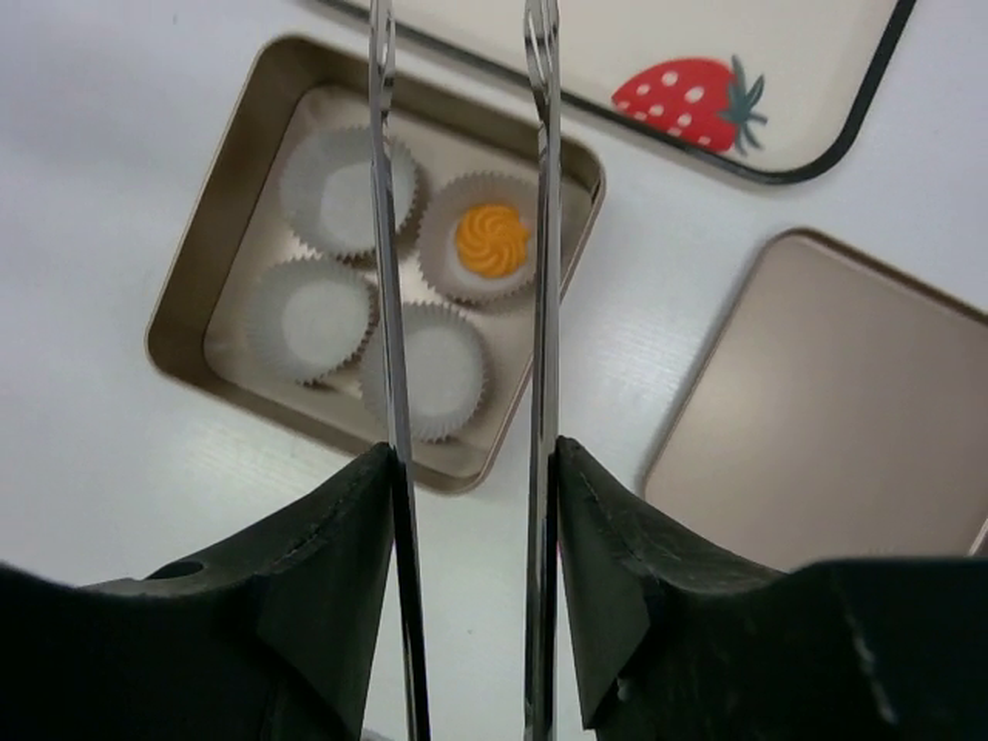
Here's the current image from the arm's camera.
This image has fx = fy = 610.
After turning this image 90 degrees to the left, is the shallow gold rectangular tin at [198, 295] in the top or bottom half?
bottom
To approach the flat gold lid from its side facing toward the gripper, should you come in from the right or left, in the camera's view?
left
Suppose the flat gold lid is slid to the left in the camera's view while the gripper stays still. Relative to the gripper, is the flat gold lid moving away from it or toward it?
toward it
